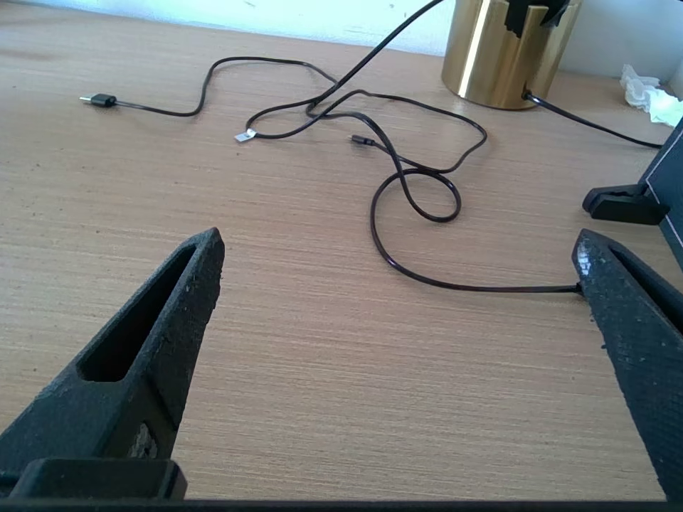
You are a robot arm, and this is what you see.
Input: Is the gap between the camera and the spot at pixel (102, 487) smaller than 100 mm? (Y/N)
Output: Y
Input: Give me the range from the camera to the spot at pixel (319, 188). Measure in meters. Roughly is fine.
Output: About 0.40 m from the camera.
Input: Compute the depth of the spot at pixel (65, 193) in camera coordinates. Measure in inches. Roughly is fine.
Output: Roughly 15 in from the viewpoint.
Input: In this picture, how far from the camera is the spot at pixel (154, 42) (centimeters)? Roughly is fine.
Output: 56 cm from the camera.
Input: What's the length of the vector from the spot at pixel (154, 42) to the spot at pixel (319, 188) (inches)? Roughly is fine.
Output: That's roughly 13 in.
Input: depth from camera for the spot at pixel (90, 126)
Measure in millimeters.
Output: Roughly 433 mm.
